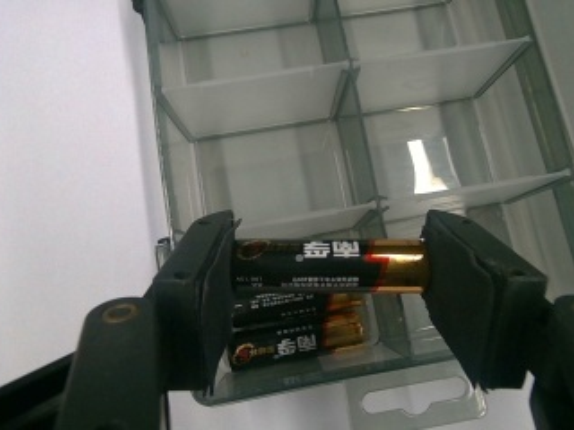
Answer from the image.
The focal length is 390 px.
Prompt: distance from camera to the organiser box located at (275,115)? (in cm) Return JSON.
Response: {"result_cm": 15.7}

Prompt: So how far away from us is point (504,113) in this picture? (in cm) Return JSON.
Response: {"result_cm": 16.8}

Prompt: How far is point (558,248) from me, looking through this camera? (in cm) Return JSON.
Response: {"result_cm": 15.7}

